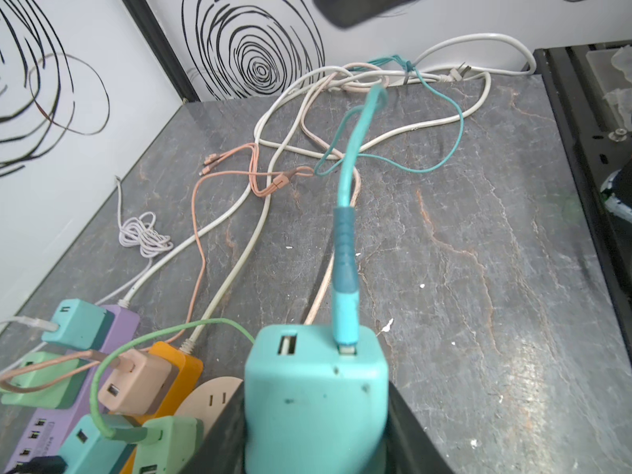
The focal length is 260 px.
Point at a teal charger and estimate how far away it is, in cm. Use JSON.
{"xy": [316, 394], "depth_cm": 7.1}
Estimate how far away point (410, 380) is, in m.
0.237
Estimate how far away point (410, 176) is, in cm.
35.9
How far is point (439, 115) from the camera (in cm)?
40.8
